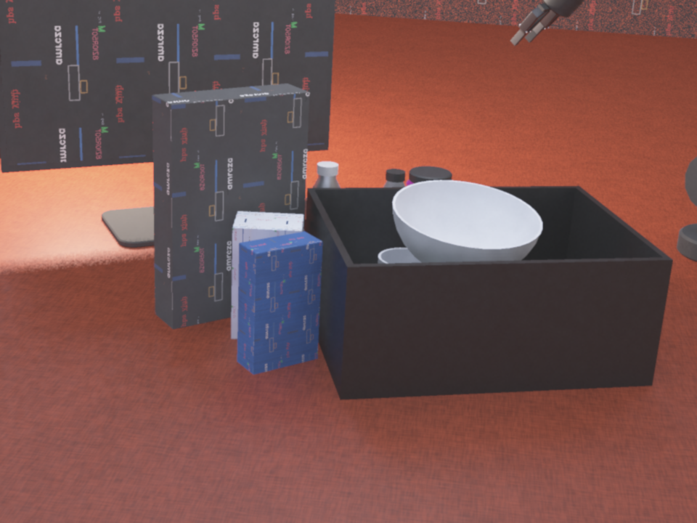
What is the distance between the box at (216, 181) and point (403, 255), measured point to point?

0.27 m

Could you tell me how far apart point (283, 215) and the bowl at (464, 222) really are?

0.25 m

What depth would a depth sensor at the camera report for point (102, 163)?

1.77 m

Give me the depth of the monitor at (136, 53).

1.73 m

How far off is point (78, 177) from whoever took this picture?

2.09 m

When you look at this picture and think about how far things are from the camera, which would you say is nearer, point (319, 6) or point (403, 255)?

point (403, 255)

